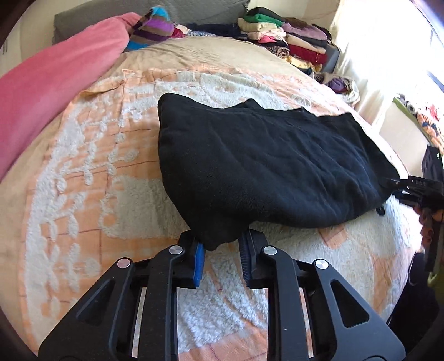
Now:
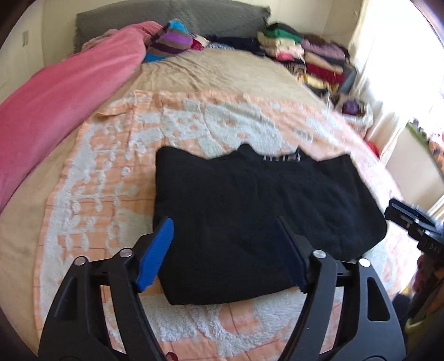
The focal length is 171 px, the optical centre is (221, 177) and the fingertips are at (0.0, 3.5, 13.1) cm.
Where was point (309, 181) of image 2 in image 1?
[316, 131]
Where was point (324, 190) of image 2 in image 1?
[332, 140]
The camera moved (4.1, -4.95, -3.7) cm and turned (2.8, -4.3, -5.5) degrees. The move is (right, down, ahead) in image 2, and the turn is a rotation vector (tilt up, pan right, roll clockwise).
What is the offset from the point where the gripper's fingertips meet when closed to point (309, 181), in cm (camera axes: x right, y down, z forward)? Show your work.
Match in image 1: (316, 131)
Lens distortion: too large to triangulate
Depth by eye: about 28.1 cm
Right of the camera: about 16.0 cm
Down from the camera: about 0.7 cm
Offset = (right, down, depth) - fingertips = (16.0, 0.7, 28.1) - (0.0, 3.5, 13.1) = (16.0, -2.8, 15.0) cm
Would the fingertips close on that exact spot? no
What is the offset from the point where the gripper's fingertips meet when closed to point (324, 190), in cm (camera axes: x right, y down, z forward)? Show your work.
Match in image 1: (332, 140)
Lens distortion: too large to triangulate
Depth by eye: about 26.8 cm
Right of the camera: about 18.6 cm
Down from the camera: about 2.4 cm
Offset = (right, down, depth) - fingertips = (18.6, 2.4, 26.8) - (0.0, 3.5, 13.1) = (18.6, -1.1, 13.7) cm
Would the fingertips close on that exact spot? no
